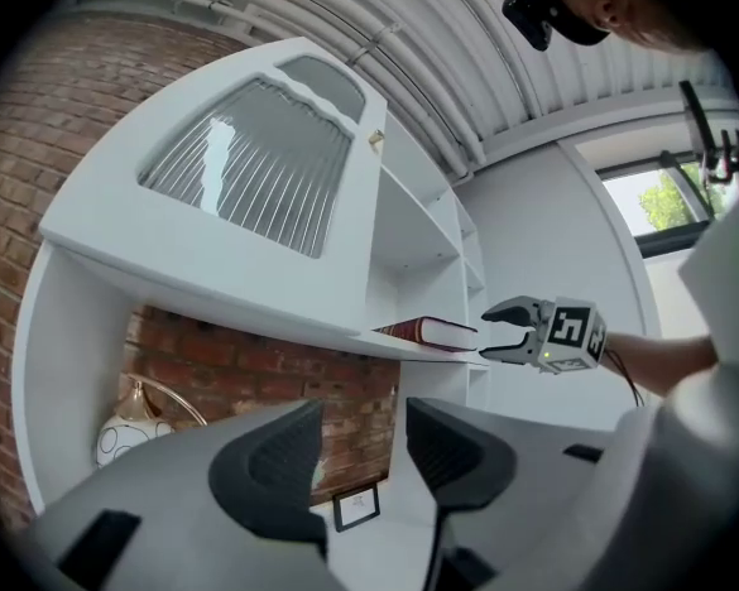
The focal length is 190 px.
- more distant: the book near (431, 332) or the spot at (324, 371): The spot at (324, 371)
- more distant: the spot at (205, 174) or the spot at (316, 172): The spot at (316, 172)
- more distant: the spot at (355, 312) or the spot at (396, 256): The spot at (396, 256)
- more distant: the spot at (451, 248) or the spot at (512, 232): The spot at (512, 232)
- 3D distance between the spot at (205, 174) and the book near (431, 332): 14 inches
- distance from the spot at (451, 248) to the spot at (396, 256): 7 inches
